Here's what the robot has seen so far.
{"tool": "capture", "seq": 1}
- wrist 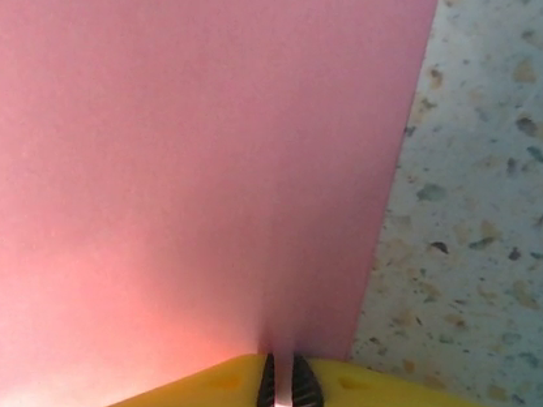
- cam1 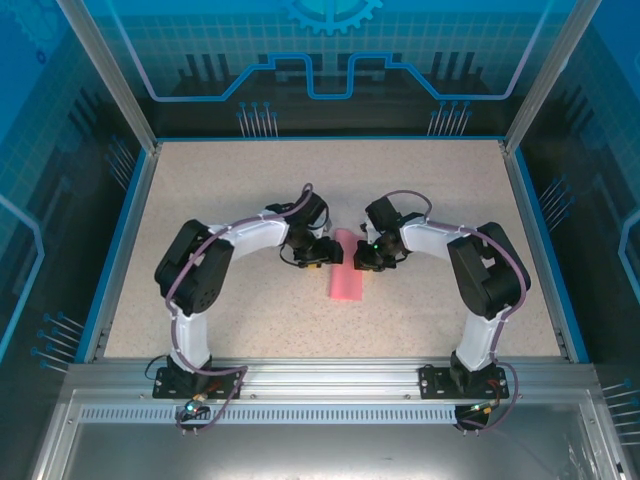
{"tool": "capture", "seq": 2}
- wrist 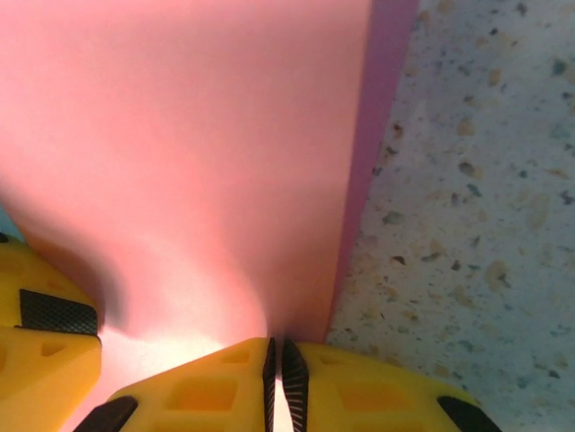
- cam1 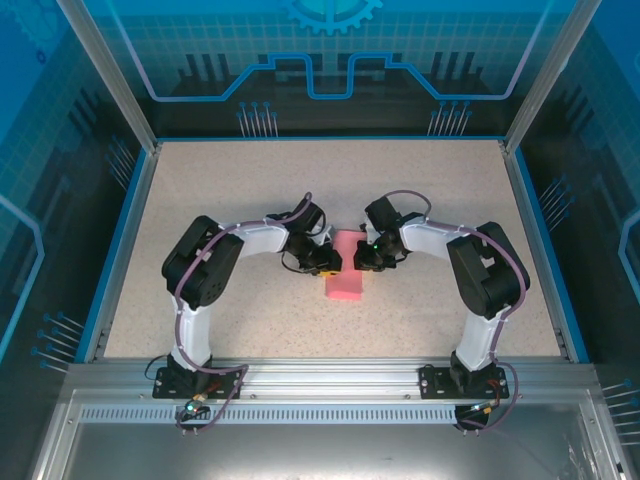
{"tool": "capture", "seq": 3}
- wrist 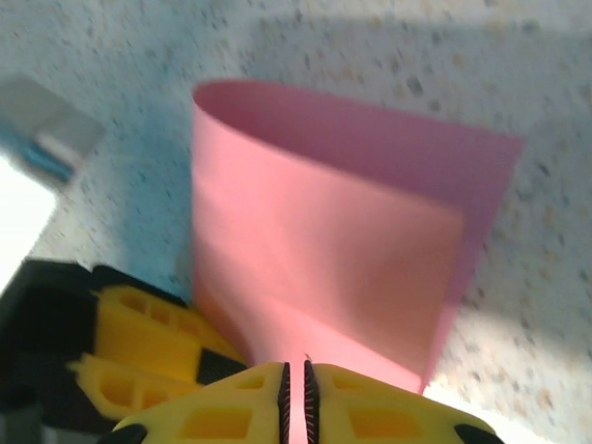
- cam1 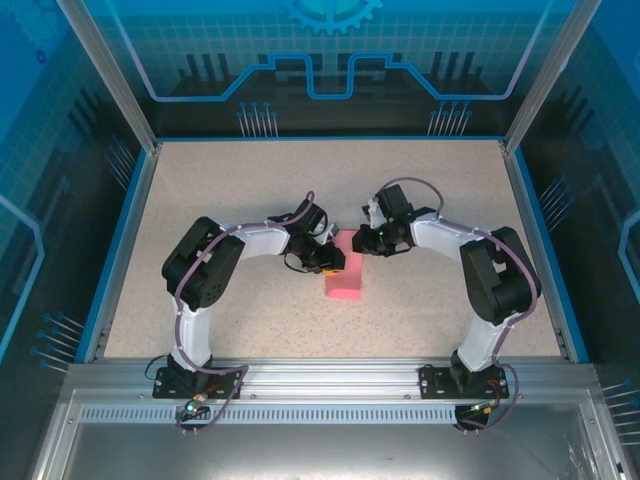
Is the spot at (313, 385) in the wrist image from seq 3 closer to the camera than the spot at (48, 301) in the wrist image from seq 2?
Yes

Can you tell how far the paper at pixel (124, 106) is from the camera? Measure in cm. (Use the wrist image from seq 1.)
About 8.2 cm

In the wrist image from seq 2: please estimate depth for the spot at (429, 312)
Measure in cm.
About 7.4 cm

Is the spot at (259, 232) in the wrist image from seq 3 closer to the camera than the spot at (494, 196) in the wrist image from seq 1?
No

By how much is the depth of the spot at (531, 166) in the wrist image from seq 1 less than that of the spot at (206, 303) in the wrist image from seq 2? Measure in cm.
3.3 cm

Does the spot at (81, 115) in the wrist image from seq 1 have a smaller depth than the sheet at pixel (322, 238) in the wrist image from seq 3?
Yes

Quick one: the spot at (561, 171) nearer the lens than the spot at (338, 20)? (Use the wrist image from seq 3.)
Yes

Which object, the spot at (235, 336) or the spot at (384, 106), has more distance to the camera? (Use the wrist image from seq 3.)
The spot at (235, 336)

